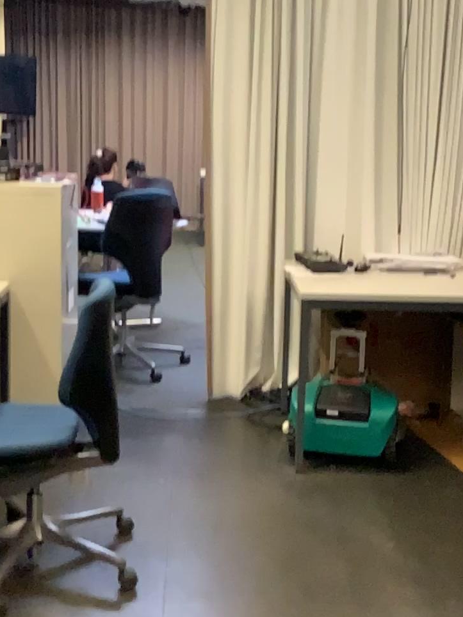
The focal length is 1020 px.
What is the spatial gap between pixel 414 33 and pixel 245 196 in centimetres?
110

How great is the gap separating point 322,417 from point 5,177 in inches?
66.8

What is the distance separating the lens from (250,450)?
437 centimetres

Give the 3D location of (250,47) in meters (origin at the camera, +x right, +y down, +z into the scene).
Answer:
(0.09, -1.22, 4.67)

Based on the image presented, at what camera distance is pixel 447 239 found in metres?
4.89

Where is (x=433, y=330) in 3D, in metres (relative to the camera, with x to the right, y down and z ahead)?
(0.97, 0.11, 4.91)

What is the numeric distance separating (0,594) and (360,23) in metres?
3.01

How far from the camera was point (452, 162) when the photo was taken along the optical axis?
15.8 ft

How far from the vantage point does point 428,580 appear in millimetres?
3194

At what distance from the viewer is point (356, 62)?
4721 millimetres

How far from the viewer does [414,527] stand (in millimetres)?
3595

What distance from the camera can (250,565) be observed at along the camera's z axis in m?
3.29

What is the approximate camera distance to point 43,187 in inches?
160

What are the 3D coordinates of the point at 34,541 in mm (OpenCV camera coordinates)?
(-626, 740, 3306)

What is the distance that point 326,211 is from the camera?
490 cm
